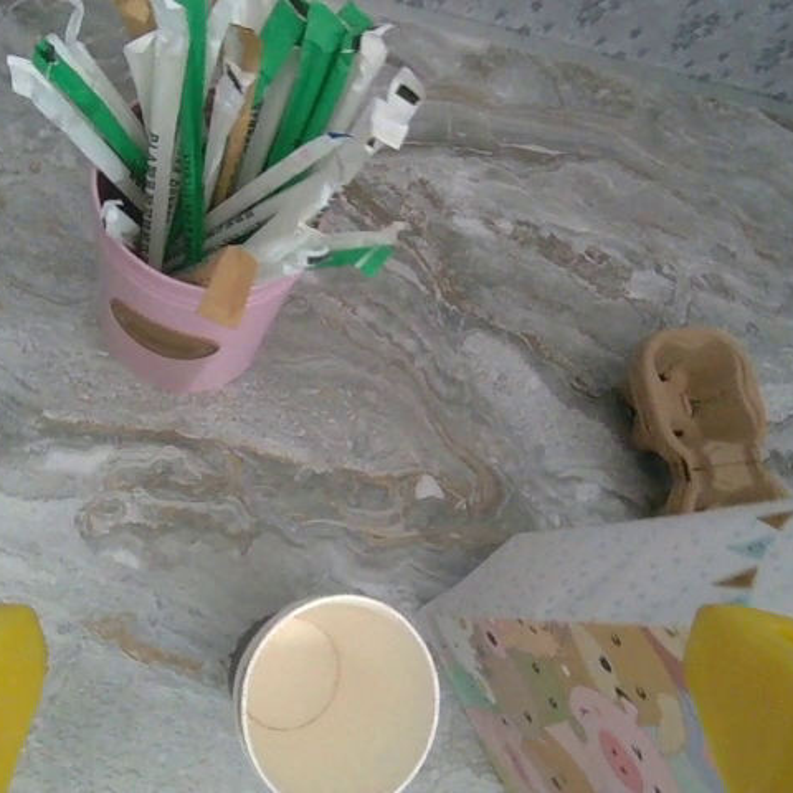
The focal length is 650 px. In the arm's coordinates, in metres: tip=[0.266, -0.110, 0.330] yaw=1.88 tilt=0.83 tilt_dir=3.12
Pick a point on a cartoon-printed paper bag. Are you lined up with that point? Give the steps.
Cartoon-printed paper bag: at (557, 643)
Where the gripper would land if it went straight down: (186, 625)
Gap right in the image ~ 0.152 m
Gap up in the image ~ -0.008 m
Image right, in the arm's axes = (cos(yaw), sin(yaw)) = (cos(1.88), sin(1.88)) = (-0.304, 0.953)
Image up, in the arm's axes = (-sin(yaw), cos(yaw)) = (-0.953, -0.304)
Move = gap right * image right + gap up * image up = 0.152 * (-0.304, 0.953) + (-0.008) * (-0.953, -0.304) = (-0.039, 0.147) m
New position = tip + move = (0.266, -0.110) + (-0.039, 0.147) = (0.227, 0.037) m
Distance to move = sqrt((-0.039)**2 + 0.147**2) = 0.152 m
Lined up (within 0.02 m)? 0.152 >= 0.02, so no
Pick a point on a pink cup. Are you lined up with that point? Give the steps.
Pink cup: at (179, 351)
Where the gripper would land if it went straight down: (186, 625)
Gap right in the image ~ -0.020 m
Gap up in the image ~ 0.137 m
Image right, in the arm's axes = (cos(yaw), sin(yaw)) = (cos(1.88), sin(1.88)) = (-0.304, 0.953)
Image up, in the arm's axes = (-sin(yaw), cos(yaw)) = (-0.953, -0.304)
Move = gap right * image right + gap up * image up = -0.020 * (-0.304, 0.953) + 0.137 * (-0.953, -0.304) = (-0.124, -0.061) m
New position = tip + move = (0.266, -0.110) + (-0.124, -0.061) = (0.142, -0.171) m
Distance to move = sqrt((-0.124)**2 + (-0.061)**2) = 0.138 m
Lined up (within 0.02 m)? 0.138 >= 0.02, so no
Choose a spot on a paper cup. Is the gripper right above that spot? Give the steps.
Paper cup: at (334, 678)
Where the gripper would land if it went straight down: (186, 625)
Gap right in the image ~ 0.085 m
Gap up in the image ~ -0.029 m
Image right, in the arm's axes = (cos(yaw), sin(yaw)) = (cos(1.88), sin(1.88)) = (-0.304, 0.953)
Image up, in the arm's axes = (-sin(yaw), cos(yaw)) = (-0.953, -0.304)
Move = gap right * image right + gap up * image up = 0.085 * (-0.304, 0.953) + (-0.029) * (-0.953, -0.304) = (0.002, 0.090) m
New position = tip + move = (0.266, -0.110) + (0.002, 0.090) = (0.268, -0.020) m
Distance to move = sqrt(0.002**2 + 0.090**2) = 0.090 m
Lined up (within 0.02 m)? 0.090 >= 0.02, so no
